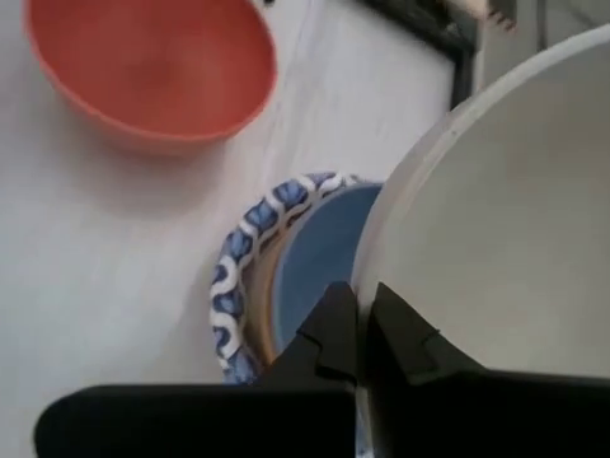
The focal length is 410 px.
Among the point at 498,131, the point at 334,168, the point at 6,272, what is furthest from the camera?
the point at 334,168

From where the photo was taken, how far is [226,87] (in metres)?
0.321

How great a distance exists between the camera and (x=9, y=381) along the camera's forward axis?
228 millimetres

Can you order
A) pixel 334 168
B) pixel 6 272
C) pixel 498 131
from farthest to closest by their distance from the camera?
pixel 334 168 > pixel 6 272 > pixel 498 131

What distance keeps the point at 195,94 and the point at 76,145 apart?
0.094 meters

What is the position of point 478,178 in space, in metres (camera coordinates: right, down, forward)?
(0.050, -0.014, 0.119)

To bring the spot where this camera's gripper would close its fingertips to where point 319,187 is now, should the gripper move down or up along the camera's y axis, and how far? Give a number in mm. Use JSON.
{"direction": "up", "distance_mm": 47}

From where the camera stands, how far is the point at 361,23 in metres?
0.453

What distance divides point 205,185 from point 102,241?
8.3cm

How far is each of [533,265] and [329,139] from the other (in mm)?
261

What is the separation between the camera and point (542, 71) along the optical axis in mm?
102

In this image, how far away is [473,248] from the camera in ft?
0.425

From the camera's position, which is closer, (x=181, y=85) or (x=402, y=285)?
(x=402, y=285)

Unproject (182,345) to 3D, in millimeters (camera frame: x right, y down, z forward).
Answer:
(-80, 76, 272)

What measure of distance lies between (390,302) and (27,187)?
0.266 meters

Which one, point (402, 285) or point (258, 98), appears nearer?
point (402, 285)

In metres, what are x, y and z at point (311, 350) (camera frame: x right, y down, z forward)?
(0.001, 0.020, 0.068)

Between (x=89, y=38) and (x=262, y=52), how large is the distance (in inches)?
4.81

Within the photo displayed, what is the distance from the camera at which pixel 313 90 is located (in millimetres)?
391

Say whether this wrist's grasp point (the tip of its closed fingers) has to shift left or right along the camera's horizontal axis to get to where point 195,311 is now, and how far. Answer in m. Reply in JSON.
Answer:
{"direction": "left", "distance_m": 0.085}

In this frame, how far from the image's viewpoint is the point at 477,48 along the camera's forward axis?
487 millimetres

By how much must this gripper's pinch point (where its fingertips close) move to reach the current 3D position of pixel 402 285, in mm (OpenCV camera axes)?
(18, -2, 12)

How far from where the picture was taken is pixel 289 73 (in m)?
0.386

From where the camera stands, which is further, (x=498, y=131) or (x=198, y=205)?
(x=198, y=205)

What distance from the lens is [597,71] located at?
10.8cm

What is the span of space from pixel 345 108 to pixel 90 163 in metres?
0.229

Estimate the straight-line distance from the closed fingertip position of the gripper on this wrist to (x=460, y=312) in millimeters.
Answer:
48
